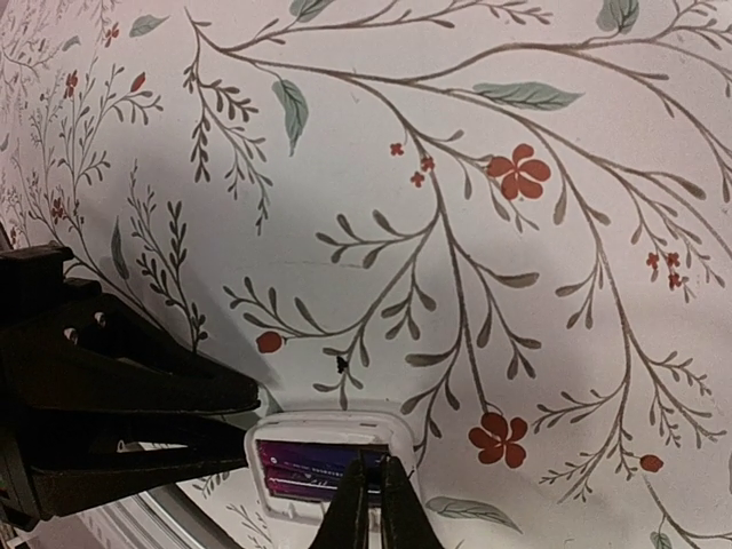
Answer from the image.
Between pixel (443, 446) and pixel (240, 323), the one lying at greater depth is pixel (240, 323).
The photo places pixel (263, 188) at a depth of 4.8 inches.
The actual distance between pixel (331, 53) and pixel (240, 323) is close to 3.7 inches.
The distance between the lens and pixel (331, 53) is 4.3 inches.
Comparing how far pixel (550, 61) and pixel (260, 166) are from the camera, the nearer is pixel (550, 61).
